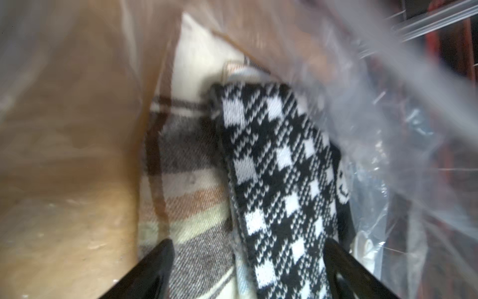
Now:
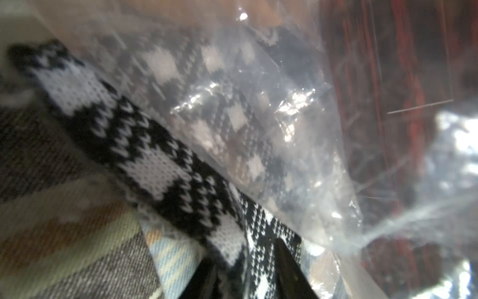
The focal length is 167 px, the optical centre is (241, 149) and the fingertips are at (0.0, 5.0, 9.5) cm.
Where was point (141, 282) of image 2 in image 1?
[225, 256]
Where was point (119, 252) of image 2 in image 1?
[219, 227]
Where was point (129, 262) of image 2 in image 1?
[222, 237]
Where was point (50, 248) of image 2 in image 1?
[196, 210]
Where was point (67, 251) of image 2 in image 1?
[201, 215]
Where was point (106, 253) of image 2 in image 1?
[214, 225]
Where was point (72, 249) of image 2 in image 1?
[203, 215]
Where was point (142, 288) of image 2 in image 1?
[225, 261]
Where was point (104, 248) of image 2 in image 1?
[213, 221]
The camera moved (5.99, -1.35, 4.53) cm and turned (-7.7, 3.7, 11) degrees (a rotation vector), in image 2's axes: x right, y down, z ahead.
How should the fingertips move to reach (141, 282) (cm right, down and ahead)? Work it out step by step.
Same point in image 1: (225, 256)
Lens distortion: small
Without the rotation = (225, 256) rotated by (7.7, -3.7, -11) degrees = (233, 229)
Disparity in x = 233 - 141 = 92 px
Pixels from centre = 233 - 241 = -8 px
Depth = (focal length * move right - pixels from centre * move ahead) / disparity = (167 * 5.99 - (-8) * 4.53) / 92 = (1000.33 - (-36.24)) / 92 = 1036.57 / 92 = 11.3 cm
Right of the camera ≈ -6.8 cm
Down from the camera ≈ 8.5 cm
From the fingertips = (right, down, depth) - fingertips = (-6.8, 8.5, 11.3) - (0.0, 5.0, 9.5) = (-6.8, 3.5, 1.8) cm
Is that point where the fingertips would close? no
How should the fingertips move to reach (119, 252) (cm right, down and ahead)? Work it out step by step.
Same point in image 1: (219, 227)
Lens distortion: small
Without the rotation = (219, 227) rotated by (7.7, -3.7, -11) degrees = (222, 205)
Disparity in x = 222 - 119 = 103 px
Pixels from centre = 222 - 241 = -19 px
Depth = (focal length * move right - pixels from centre * move ahead) / disparity = (167 * 5.99 - (-19) * 4.53) / 103 = (1000.33 - (-86.07)) / 103 = 1086.4 / 103 = 10.5 cm
Right of the camera ≈ -7.7 cm
Down from the camera ≈ 6.0 cm
From the fingertips = (right, down, depth) - fingertips = (-7.7, 6.0, 10.5) - (0.0, 5.0, 9.5) = (-7.7, 1.0, 1.0) cm
Is that point where the fingertips would close? no
